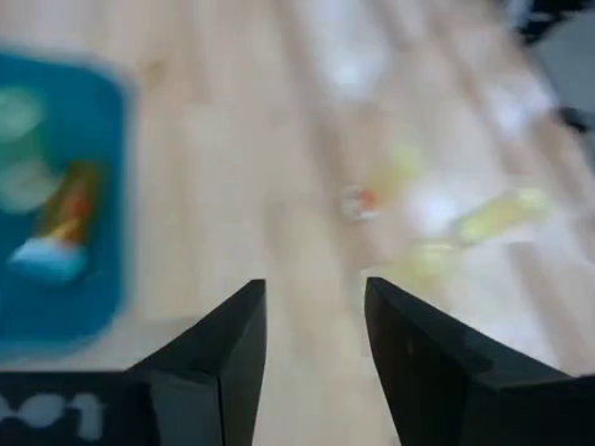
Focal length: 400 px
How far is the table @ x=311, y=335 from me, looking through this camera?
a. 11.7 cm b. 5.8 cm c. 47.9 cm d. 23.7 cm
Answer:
d
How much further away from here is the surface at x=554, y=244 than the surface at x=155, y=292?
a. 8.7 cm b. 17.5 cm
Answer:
b
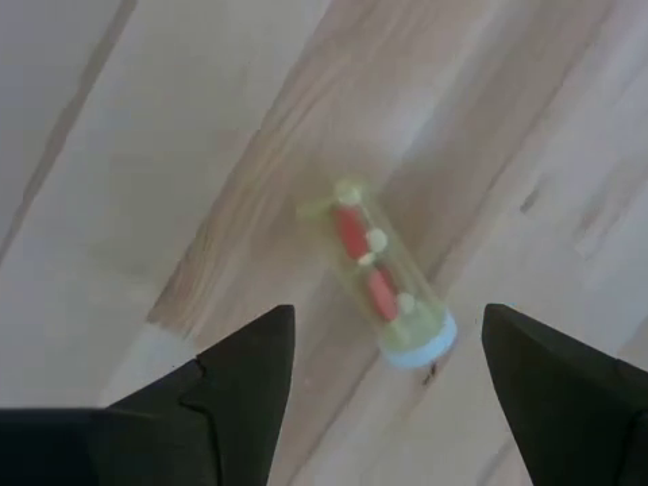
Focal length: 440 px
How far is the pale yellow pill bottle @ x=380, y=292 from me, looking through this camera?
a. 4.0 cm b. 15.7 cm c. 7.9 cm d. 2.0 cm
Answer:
b
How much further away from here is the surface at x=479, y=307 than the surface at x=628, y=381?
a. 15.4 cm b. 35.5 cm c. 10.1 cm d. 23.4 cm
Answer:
c
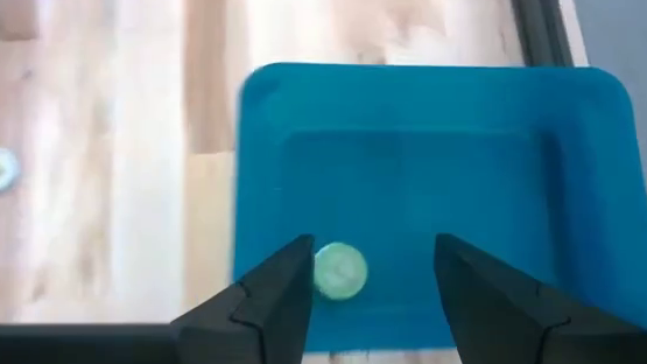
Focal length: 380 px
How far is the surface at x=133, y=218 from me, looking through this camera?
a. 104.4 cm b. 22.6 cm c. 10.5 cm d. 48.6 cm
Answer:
b
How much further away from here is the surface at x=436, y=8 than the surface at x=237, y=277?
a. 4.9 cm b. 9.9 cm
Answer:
b
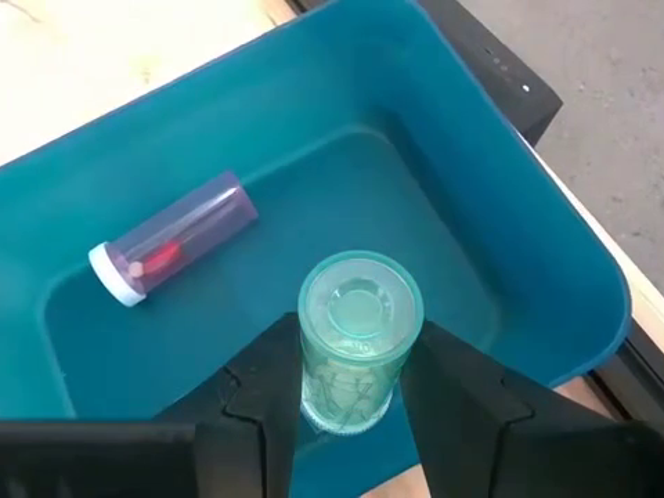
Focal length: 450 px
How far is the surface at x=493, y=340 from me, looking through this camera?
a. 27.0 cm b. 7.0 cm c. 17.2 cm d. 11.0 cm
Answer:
c
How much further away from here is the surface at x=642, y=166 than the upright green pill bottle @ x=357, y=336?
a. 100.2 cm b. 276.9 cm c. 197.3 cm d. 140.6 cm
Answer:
a
